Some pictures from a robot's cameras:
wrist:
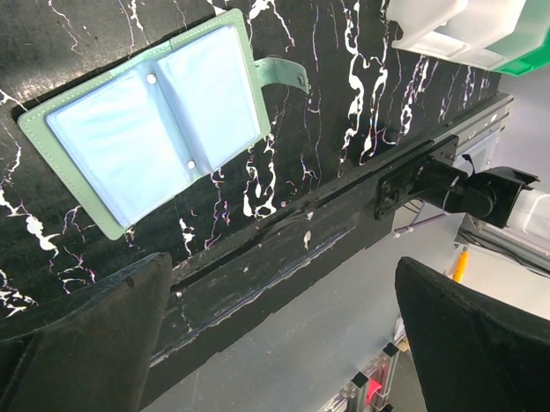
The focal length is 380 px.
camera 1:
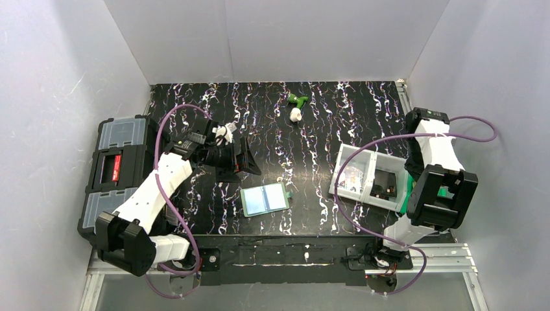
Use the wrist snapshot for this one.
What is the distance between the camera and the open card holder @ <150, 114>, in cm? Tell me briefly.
Roughly 25.1 centimeters from the viewpoint.
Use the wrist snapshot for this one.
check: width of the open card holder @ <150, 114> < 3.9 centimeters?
No.
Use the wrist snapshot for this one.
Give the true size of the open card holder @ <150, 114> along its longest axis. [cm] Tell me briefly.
It's about 15.9 centimeters long.
